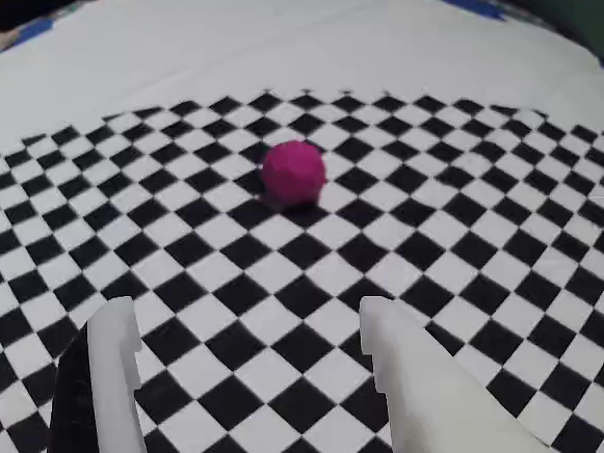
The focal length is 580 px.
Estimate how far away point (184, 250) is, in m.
0.279
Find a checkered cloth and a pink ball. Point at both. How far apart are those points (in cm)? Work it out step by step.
Checkered cloth: at (460, 210), depth: about 29.9 cm
Pink ball: at (293, 167), depth: about 28.5 cm
Offset across the image: about 9.1 cm
Depth offset = 29.9 - 28.5 = 1.4 cm
Total distance = sqrt(offset across the image^2 + depth offset^2) = sqrt(9.1^2 + 1.4^2) = 9.2 cm
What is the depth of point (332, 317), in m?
0.249
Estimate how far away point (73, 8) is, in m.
0.570
